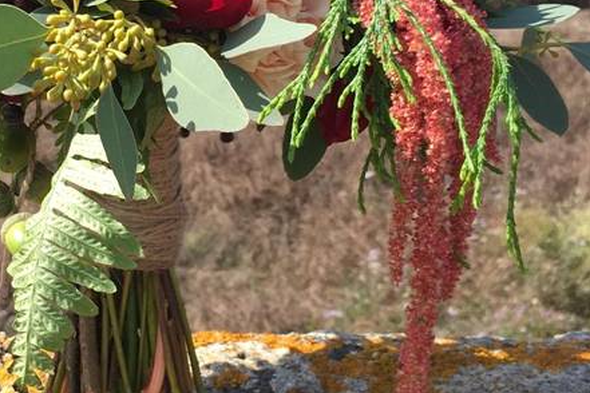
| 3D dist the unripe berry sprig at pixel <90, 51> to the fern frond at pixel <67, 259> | 0.101 m |
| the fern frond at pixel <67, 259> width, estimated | 0.054 m |
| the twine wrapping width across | 0.051 m |
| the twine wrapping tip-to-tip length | 0.087 m |
